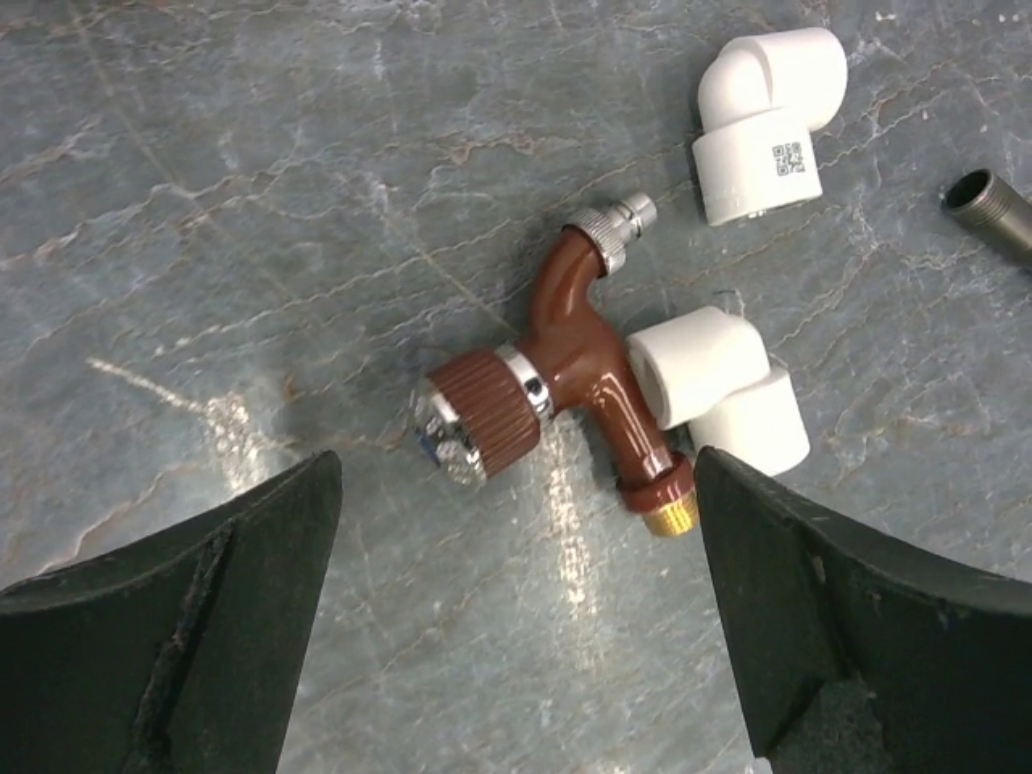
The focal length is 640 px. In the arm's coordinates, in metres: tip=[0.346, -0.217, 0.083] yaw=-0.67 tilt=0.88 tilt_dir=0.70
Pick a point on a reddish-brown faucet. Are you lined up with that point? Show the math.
Reddish-brown faucet: pixel (486, 403)
Where the gripper would land if it went straight down: (491, 452)
Error right in the image ≈ -0.002 m
Error up in the image ≈ 0.014 m
Image right, in the arm's axes = (cos(yaw), sin(yaw)) = (cos(-0.67), sin(-0.67)) = (0.784, -0.621)
Image up, in the arm's axes = (-sin(yaw), cos(yaw)) = (0.621, 0.784)
Move = error right * image right + error up * image up = -0.002 * (0.784, -0.621) + 0.014 * (0.621, 0.784) = (0.007, 0.012) m
Goal = tip + move = (0.346, -0.217) + (0.007, 0.012) = (0.353, -0.205) m
Distance to move = sqrt(0.007^2 + 0.012^2) = 0.014 m
Lined up (within 0.02 m)? 0.014 < 0.02, so yes
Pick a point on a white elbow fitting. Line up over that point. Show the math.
White elbow fitting: pixel (771, 89)
Where the gripper would land if it went straight down: (491, 452)
Error right in the image ≈ 0.088 m
Error up in the image ≈ 0.112 m
Image right, in the arm's axes = (cos(yaw), sin(yaw)) = (cos(-0.67), sin(-0.67)) = (0.784, -0.621)
Image up, in the arm's axes = (-sin(yaw), cos(yaw)) = (0.621, 0.784)
Move = error right * image right + error up * image up = 0.088 * (0.784, -0.621) + 0.112 * (0.621, 0.784) = (0.139, 0.033) m
Goal = tip + move = (0.346, -0.217) + (0.139, 0.033) = (0.485, -0.184) m
Distance to move = sqrt(0.139^2 + 0.033^2) = 0.143 m
Lined up already (within 0.02 m)? 0.143 >= 0.02, so no
